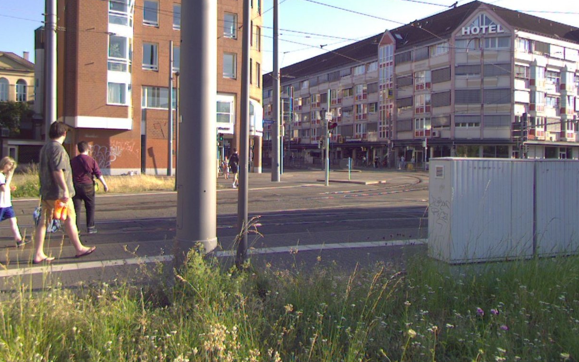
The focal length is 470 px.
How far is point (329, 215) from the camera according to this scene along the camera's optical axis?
429 inches

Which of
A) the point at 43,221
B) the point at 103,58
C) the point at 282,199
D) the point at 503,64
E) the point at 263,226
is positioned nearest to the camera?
the point at 43,221

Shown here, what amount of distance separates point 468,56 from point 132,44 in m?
41.9

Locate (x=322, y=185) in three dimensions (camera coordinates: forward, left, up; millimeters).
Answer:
(20780, -1398, -155)

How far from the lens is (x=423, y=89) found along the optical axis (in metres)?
63.0

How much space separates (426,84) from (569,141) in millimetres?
19987

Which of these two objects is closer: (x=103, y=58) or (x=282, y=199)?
(x=282, y=199)

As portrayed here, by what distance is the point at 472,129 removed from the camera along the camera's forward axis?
58855 mm

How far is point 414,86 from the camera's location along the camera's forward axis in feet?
211

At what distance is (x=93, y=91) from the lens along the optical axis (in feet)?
104

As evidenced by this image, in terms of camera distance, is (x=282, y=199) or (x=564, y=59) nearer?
(x=282, y=199)

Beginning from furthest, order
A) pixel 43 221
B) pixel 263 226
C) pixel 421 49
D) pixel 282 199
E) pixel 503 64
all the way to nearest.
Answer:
pixel 421 49, pixel 503 64, pixel 282 199, pixel 263 226, pixel 43 221

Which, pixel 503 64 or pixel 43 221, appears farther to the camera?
pixel 503 64

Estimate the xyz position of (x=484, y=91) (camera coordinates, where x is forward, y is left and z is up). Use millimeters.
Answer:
(58148, -23546, 10474)

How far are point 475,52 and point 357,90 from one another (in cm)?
2060

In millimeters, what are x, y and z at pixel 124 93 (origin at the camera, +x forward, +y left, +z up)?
(33076, 11976, 6088)

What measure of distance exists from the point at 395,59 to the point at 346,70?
1207 centimetres

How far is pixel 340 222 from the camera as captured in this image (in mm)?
9725

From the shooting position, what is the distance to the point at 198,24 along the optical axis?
14.0 ft

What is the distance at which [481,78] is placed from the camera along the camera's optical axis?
58.0 m

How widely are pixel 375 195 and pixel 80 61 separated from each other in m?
24.2

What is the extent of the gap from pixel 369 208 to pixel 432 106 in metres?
53.4

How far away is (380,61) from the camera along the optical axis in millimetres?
70004
